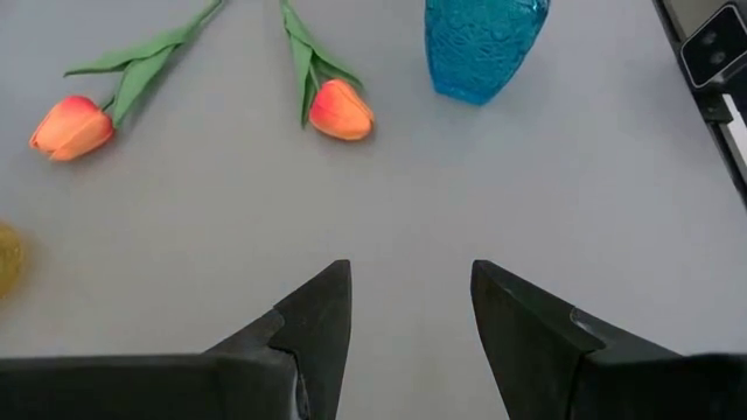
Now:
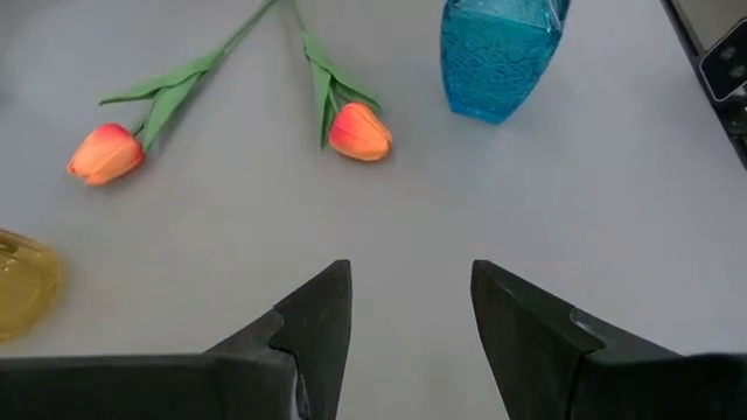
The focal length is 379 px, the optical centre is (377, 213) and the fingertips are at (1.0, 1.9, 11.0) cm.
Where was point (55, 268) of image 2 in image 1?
[18, 248]
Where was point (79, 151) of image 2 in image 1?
[43, 124]
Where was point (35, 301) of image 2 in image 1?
out of view
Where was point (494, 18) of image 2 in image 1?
out of view
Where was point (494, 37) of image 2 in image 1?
[479, 14]
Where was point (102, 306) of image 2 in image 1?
[69, 289]
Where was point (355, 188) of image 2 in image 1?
[336, 168]
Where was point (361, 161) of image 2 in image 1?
[342, 141]
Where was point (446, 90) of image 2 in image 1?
[430, 69]
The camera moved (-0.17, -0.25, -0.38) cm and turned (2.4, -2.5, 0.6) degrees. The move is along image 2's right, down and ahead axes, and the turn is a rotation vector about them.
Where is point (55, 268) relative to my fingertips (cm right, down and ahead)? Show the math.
In image 1: (18, 248)
Lens distortion: small
Without the rotation = (18, 248) rotated by (-2.4, 2.5, -0.6) degrees = (47, 266)
Disparity in x = 47 - 55 = -8 px, too small to triangulate
Depth ≈ 23.7 cm
Right of the camera ≈ -20.4 cm
Down from the camera ≈ 3.5 cm
From the fingertips = (right, down, depth) - fingertips = (-20.4, 3.5, 23.7) - (1.0, 1.9, 11.0) = (-21.4, 1.6, 12.7) cm
If I closed now, would that point be between the fingertips? no
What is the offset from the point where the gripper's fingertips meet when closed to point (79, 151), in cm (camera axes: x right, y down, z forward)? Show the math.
In image 1: (43, 124)
Lens distortion: small
Without the rotation = (43, 124) rotated by (-2.4, 2.5, -0.6) degrees = (73, 147)
Disparity in x = 73 - 79 = -6 px, too small to triangulate
Depth ≈ 25.5 cm
Right of the camera ≈ -20.3 cm
Down from the camera ≈ -4.3 cm
From the fingertips = (right, down, depth) - fingertips = (-20.3, -4.3, 25.5) - (1.0, 1.9, 11.0) = (-21.3, -6.2, 14.5) cm
If I closed now, would that point be between the fingertips? no
